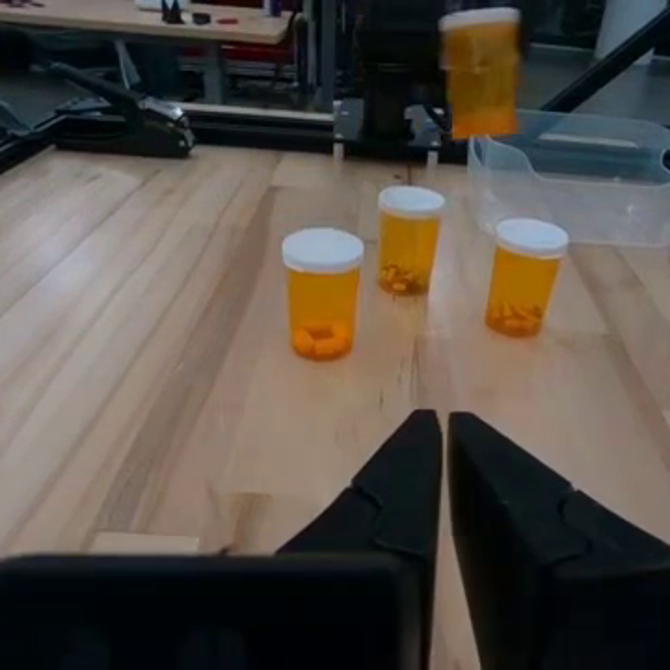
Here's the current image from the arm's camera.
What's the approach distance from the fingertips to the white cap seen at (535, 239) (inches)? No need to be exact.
11
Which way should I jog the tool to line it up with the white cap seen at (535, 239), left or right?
right
